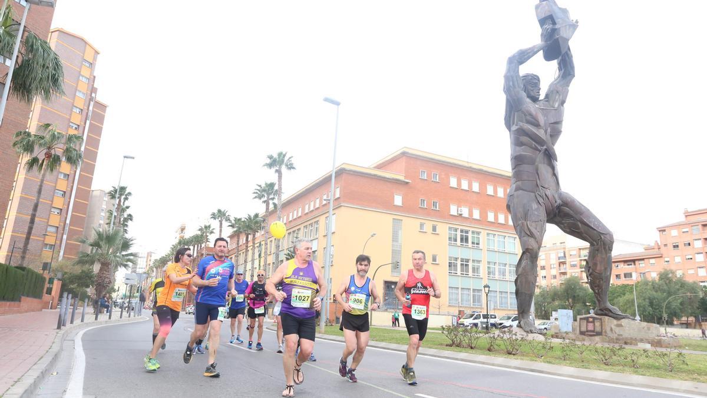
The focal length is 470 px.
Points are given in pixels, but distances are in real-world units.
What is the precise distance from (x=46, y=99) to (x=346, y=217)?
1505 inches

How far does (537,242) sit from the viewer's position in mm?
15258

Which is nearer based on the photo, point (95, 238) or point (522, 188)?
point (522, 188)

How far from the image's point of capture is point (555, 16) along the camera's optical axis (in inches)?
649

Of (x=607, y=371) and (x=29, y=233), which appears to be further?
(x=29, y=233)

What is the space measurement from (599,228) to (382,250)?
128 feet

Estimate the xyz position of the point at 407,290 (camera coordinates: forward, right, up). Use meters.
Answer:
(7.74, 0.91, -1.53)

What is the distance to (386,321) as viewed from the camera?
5012cm

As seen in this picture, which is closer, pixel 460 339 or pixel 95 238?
pixel 460 339

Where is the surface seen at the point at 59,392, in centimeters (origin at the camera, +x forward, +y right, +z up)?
(586, -371, -243)

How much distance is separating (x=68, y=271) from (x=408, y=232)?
134ft

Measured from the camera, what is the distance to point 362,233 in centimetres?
5397

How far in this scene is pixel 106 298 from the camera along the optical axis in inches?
2194

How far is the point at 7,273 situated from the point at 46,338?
55.1 ft

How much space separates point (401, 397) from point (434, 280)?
2166 mm

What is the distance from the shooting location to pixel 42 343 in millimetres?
10312

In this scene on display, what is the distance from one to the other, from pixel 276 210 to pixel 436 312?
3150 cm

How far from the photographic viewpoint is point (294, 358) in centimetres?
610

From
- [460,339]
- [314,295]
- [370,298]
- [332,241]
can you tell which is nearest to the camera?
[314,295]

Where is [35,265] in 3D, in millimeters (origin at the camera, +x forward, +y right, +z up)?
(48969, -33530, -6948)

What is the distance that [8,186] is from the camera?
3000cm

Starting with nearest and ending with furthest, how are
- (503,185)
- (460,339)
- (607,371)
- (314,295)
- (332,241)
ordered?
(314,295), (607,371), (460,339), (332,241), (503,185)

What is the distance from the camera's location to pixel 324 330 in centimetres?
2705
